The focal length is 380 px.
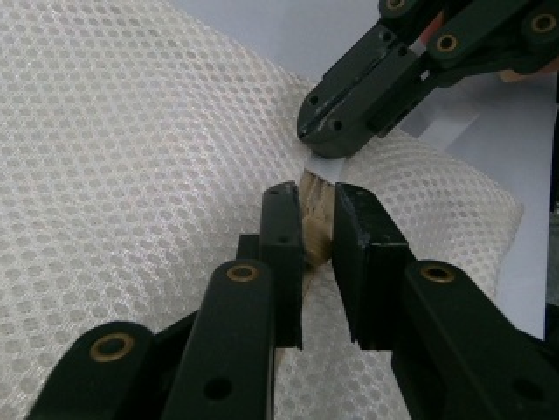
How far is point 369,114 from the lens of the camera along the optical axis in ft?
0.37

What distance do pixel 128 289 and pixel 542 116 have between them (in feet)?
0.66

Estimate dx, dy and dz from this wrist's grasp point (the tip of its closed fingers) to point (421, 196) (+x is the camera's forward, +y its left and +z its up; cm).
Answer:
(2.0, -4.1, 1.2)

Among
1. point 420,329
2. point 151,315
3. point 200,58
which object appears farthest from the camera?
point 200,58

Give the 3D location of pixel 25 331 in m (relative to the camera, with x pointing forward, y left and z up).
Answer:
(0.092, 0.062, -0.030)

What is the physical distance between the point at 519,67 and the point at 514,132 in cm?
7.6

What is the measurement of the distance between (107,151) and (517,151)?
0.17m

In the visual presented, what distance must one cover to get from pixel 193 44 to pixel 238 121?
32 mm

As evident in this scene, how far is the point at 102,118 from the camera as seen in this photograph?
11.6cm

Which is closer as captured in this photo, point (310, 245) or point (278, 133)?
point (310, 245)

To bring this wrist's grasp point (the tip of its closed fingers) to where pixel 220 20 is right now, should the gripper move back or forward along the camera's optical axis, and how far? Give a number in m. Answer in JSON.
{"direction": "forward", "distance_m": 0.033}

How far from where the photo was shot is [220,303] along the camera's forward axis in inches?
2.47

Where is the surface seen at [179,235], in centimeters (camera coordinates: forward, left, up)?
(11.2, 3.0, -0.7)

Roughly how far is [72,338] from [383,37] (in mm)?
124

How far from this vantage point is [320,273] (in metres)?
0.10

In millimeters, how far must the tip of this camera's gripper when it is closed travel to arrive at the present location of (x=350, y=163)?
34

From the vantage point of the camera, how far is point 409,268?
0.07 m

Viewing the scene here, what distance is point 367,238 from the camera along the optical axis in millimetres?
75

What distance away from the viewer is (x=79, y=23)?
0.12m

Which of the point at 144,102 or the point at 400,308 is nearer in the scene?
the point at 400,308

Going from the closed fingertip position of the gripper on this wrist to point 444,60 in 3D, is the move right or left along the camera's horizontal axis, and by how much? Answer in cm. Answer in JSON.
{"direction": "right", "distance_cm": 3.6}

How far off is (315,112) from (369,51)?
1.00 inches

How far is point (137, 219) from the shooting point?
110mm

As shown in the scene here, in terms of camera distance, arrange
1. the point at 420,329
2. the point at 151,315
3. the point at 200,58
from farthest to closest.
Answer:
1. the point at 200,58
2. the point at 151,315
3. the point at 420,329

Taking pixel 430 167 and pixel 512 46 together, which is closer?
pixel 512 46

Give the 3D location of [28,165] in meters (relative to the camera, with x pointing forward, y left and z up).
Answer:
(0.105, 0.070, 0.012)

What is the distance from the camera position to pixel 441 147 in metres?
0.15
